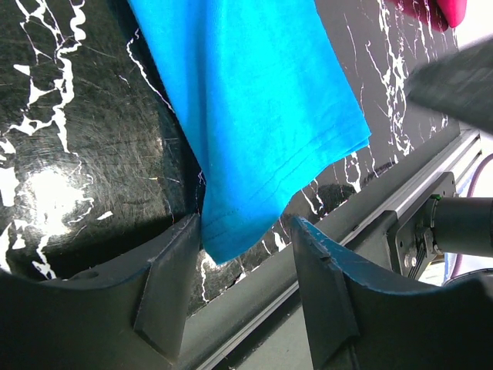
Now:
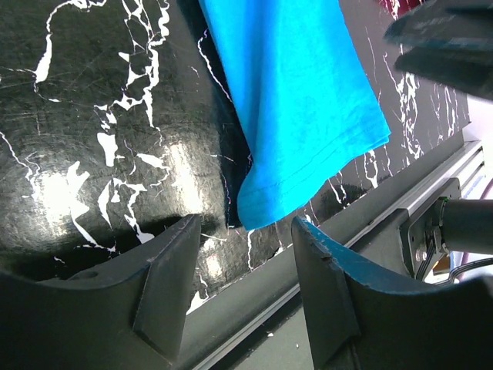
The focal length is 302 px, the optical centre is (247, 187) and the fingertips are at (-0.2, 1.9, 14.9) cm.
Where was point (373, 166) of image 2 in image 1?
[355, 169]
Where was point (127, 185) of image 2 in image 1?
[35, 226]
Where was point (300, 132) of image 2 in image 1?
[259, 144]
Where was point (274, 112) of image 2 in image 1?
[221, 125]
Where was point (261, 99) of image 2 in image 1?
[207, 110]
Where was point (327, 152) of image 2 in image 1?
[295, 162]
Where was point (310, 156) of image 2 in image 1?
[272, 170]
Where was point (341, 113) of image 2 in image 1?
[313, 115]
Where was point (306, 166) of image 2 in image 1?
[267, 182]
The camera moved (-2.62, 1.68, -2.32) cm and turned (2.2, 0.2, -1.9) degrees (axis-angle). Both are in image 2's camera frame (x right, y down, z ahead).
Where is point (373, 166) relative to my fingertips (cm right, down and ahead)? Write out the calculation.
In image 1: (355, 169)
Lens distortion: small
With the camera's turn undone = (355, 169) rotated by (-2.2, -0.2, 1.9) degrees = (354, 184)
Parallax in x = 354 - 373 = -19 px
Pixels from centre = 354 - 247 = 107 px
Depth = (focal length * move right - pixels from centre * move ahead) / parallax = (302 * (-2.62) - 107 * (-2.32)) / (-19) = (-791.24 - (-248.24)) / (-19) = -543 / (-19) = 28.6 cm
Right of the camera = (x - centre x) * depth / focal length = (373 - 247) * 28.6 / 302 = 11.9 cm
Down from the camera = (y - centre y) * depth / focal length = (166 - 187) * 28.6 / 302 = -2.0 cm
From the fingertips = (right, down, depth) - fingertips = (11.9, -2.0, 28.6) - (-0.2, 1.9, 14.9) = (12.1, -3.9, 13.7) cm
Between the fingers? no
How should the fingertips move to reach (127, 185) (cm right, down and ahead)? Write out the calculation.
In image 1: (35, 226)
Lens distortion: small
With the camera's turn undone = (35, 226) rotated by (-2.2, -0.2, 1.9) degrees = (31, 231)
Parallax in x = 31 - 127 = -96 px
Pixels from centre = 31 - 247 = -216 px
Depth = (focal length * move right - pixels from centre * move ahead) / parallax = (302 * (-2.62) - (-216) * (-2.32)) / (-96) = (-791.24 - 501.12) / (-96) = -1292.36 / (-96) = 13.5 cm
Right of the camera = (x - centre x) * depth / focal length = (127 - 247) * 13.5 / 302 = -5.4 cm
Down from the camera = (y - centre y) * depth / focal length = (185 - 187) * 13.5 / 302 = -0.1 cm
From the fingertips = (right, down, depth) - fingertips = (-5.4, -0.1, 13.5) - (-0.2, 1.9, 14.9) = (-5.2, -2.0, -1.4) cm
Between the fingers? no
